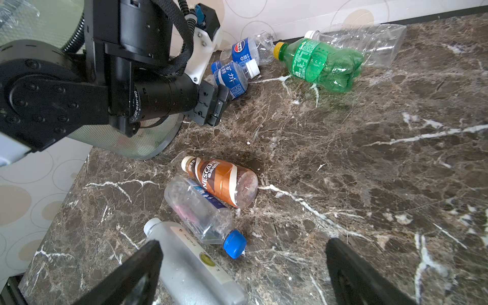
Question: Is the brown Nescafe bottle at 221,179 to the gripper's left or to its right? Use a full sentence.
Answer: For alignment with the brown Nescafe bottle at 221,179, the direction of travel is left.

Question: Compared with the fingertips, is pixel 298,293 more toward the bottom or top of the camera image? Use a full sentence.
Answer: Pixel 298,293 is closer to the bottom edge than the fingertips.

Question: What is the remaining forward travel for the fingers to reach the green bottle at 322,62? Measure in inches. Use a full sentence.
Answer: Looking down the gripper's axis, the fingertips are behind the green bottle at 322,62 by 10 in.

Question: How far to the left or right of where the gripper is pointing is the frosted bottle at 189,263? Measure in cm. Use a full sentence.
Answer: The lateral move that lines the hand up with the frosted bottle at 189,263 is 7 cm left.

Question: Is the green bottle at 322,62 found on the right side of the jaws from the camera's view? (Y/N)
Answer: Y.

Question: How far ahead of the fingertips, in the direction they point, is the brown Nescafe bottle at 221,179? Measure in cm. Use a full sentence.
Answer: Along the gripper's pointing direction, the brown Nescafe bottle at 221,179 lies ahead of the fingertips by 15 cm.

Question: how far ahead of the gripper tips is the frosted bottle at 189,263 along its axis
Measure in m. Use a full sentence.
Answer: Depth-wise, along the approach, the frosted bottle at 189,263 lies in front of the fingers by 0.09 m.

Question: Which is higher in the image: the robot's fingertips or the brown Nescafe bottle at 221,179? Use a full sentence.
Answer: The brown Nescafe bottle at 221,179 is higher in the image.

